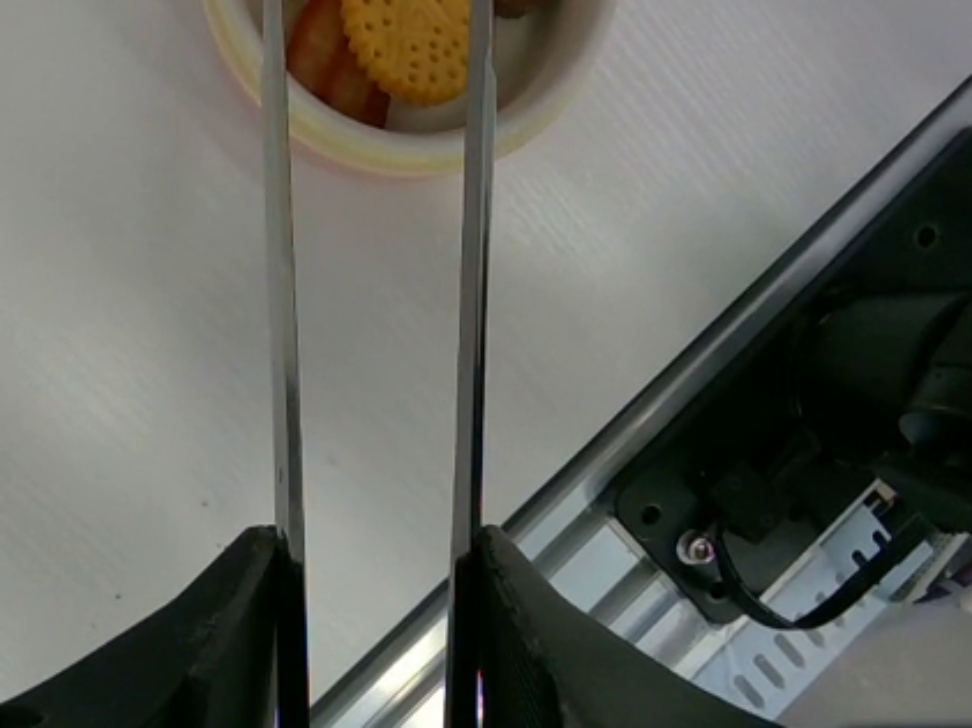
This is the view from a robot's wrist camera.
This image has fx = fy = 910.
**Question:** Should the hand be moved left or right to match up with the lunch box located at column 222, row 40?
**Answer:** left

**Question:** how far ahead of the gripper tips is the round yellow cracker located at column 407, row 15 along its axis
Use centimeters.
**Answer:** 16.9 cm

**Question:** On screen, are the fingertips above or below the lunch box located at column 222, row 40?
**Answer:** below

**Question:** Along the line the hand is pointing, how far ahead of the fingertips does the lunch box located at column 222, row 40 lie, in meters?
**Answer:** 0.150 m

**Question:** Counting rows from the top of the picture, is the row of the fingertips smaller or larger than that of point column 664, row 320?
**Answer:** larger

